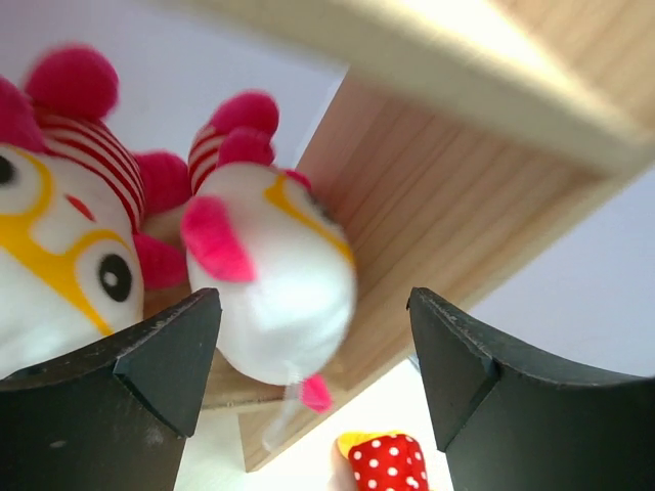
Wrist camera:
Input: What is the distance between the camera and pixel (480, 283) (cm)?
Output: about 18.2 centimetres
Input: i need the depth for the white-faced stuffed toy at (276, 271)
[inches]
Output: about 6.4 inches
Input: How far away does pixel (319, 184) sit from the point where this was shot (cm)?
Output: about 31.3 centimetres
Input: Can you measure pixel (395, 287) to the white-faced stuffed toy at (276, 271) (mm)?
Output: about 89 millimetres
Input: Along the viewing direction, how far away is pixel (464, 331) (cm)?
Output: about 9.7 centimetres
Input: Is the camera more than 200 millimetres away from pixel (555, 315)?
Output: yes
